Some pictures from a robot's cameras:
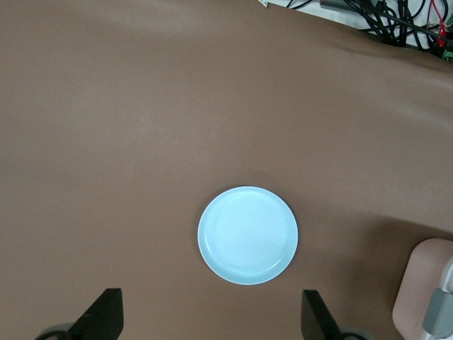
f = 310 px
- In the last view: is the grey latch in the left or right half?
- Right
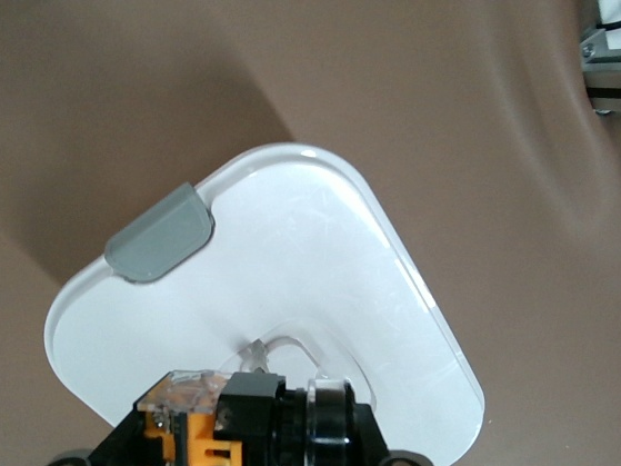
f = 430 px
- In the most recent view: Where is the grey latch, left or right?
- Left
